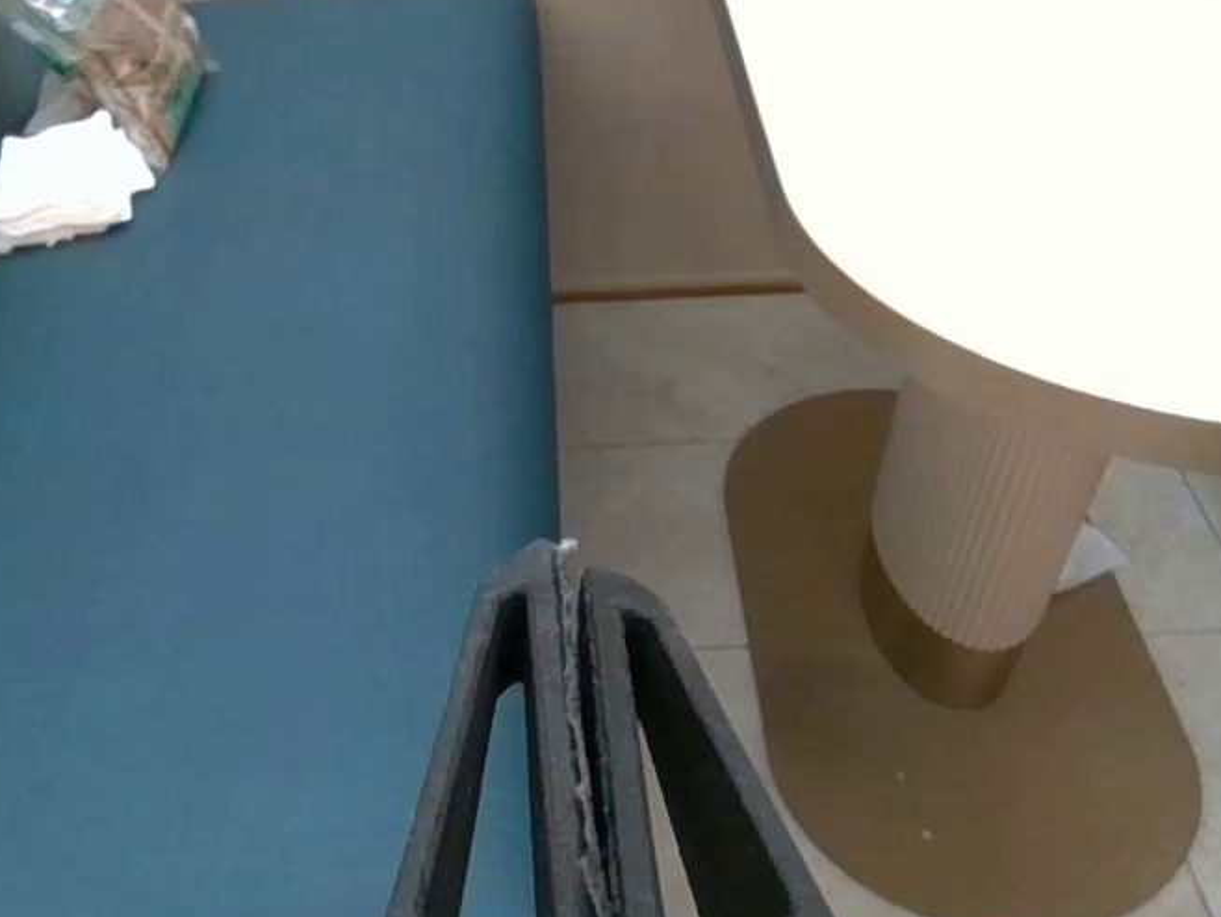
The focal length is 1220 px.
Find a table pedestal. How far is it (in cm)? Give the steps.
Pixel: (978, 747)
Edge pixels: (761, 697), (1137, 629)
Apparent size = √((1137 − 761)² + (697 − 629)²) = 382 px
Physical size ≈ 39.8 cm
Distance = focal length × physical size / apparent size = 1220 × 39.8 / 382 = 127.1 cm
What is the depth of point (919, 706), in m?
1.195
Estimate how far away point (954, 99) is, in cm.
48.3
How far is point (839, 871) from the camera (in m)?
1.088
